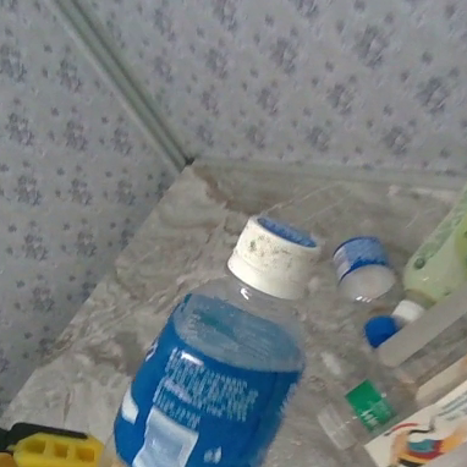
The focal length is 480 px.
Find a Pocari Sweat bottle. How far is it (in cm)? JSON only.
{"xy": [201, 412], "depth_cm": 17.8}
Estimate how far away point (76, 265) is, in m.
0.80
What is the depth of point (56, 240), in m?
0.76
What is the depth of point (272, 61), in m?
0.60
